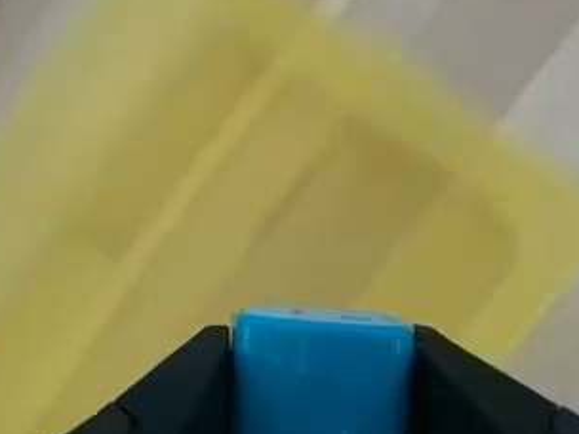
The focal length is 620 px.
Q1. what is distance of the spot at <77, 269> to the camera
Give it in mm.
A1. 280 millimeters

Q2. Determine the distance from the spot at <564, 128> to the spot at <162, 84>. Give it in mm.
A2. 171 millimeters

Q3. What's the camera's distance to the spot at <162, 84>, in mm?
A3. 283 millimeters

Q4. Length of the straight line joining the spot at <488, 202> and the spot at <368, 145>, in mm?
A4. 53 millimeters

Q5. What's the distance from my viewpoint to the spot at <461, 84>, in mm?
A5. 258 millimeters

Q6. how far apart the spot at <461, 84> and the spot at <77, 269>
Give it in mm.
A6. 187 millimeters

